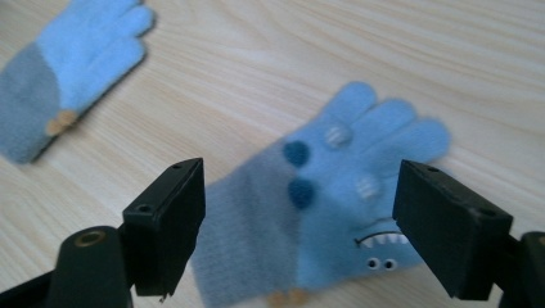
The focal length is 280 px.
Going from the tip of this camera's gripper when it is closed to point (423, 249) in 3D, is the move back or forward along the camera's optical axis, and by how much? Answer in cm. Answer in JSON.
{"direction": "back", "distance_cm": 3.2}

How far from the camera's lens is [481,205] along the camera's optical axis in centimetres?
6.5

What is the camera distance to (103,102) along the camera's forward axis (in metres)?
0.18

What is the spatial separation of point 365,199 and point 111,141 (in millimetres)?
151

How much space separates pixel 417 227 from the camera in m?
0.08

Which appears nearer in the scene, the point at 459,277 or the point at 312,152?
the point at 459,277

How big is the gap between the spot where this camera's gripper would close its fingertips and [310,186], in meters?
0.02

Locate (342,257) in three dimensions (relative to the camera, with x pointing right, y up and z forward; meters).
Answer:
(0.032, -0.046, 0.124)

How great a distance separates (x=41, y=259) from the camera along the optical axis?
6.19 inches

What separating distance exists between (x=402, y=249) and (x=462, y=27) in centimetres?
12.3

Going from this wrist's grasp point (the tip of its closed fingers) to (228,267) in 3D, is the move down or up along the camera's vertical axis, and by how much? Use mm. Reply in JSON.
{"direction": "down", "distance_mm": 45}

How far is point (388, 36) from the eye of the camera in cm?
15.6

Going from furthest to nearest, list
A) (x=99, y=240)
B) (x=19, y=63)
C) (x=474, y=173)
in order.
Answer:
(x=19, y=63)
(x=474, y=173)
(x=99, y=240)

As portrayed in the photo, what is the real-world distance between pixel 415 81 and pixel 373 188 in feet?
0.21

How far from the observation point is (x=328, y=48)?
161mm

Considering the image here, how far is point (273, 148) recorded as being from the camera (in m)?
0.14

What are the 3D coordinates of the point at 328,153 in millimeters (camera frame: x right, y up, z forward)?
(27, 1, 133)

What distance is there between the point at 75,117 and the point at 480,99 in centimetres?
22.7

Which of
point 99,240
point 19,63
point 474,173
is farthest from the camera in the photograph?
point 19,63

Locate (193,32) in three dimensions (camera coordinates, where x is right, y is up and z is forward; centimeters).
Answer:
(-5.1, 8.1, 18.3)

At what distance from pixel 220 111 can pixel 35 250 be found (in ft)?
0.44

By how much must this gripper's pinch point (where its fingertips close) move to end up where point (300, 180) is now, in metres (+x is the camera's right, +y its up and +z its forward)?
(0.004, -0.004, 0.018)

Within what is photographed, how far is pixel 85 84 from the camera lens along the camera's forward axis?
6.86 inches

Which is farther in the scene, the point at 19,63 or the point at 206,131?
the point at 19,63

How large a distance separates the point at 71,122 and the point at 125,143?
0.04 m

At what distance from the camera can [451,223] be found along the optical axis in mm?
69

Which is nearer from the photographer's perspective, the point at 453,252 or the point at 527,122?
the point at 453,252
